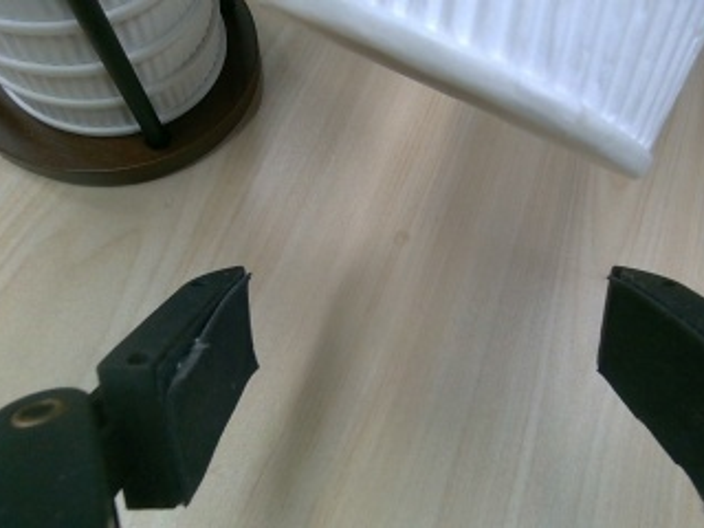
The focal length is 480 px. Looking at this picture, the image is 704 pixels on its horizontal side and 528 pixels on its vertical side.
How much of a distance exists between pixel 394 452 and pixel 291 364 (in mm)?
45

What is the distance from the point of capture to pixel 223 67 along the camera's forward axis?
0.596 ft

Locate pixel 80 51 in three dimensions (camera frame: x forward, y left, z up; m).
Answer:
(0.132, 0.073, 0.057)

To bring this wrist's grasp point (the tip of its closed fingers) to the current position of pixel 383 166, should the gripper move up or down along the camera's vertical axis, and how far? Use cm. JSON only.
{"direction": "up", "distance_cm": 4.6}

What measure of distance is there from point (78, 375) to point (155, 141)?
7.9 cm

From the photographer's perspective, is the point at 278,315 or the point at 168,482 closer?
the point at 168,482

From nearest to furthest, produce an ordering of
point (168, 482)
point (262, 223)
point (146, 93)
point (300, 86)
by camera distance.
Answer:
1. point (168, 482)
2. point (146, 93)
3. point (262, 223)
4. point (300, 86)

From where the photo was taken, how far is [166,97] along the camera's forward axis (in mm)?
161

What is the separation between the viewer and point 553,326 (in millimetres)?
174

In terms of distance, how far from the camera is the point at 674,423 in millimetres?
64

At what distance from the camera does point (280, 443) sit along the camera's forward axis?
0.15 m

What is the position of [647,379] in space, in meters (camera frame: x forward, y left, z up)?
(0.069, -0.045, -0.017)

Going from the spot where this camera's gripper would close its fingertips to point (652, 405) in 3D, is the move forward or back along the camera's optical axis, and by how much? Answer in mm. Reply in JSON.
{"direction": "back", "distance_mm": 45}

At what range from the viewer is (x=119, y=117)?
161 mm

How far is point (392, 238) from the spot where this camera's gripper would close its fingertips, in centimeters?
6.9

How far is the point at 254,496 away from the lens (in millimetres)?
147

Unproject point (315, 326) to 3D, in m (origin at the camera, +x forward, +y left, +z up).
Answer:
(0.166, 0.012, -0.022)

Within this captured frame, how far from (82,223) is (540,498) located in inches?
7.11

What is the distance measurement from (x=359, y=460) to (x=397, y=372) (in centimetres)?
3.1

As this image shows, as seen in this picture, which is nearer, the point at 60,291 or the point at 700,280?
the point at 60,291

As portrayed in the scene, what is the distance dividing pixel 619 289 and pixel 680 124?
0.19m

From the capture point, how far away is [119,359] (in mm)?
65

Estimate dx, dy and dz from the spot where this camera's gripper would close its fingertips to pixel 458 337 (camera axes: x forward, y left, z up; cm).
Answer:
(5.7, -2.2, -1.9)

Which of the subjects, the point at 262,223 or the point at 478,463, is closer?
the point at 478,463

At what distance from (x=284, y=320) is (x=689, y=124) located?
0.21 meters

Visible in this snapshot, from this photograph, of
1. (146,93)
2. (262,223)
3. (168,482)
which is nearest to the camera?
(168,482)

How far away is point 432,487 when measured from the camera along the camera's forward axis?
0.500 feet
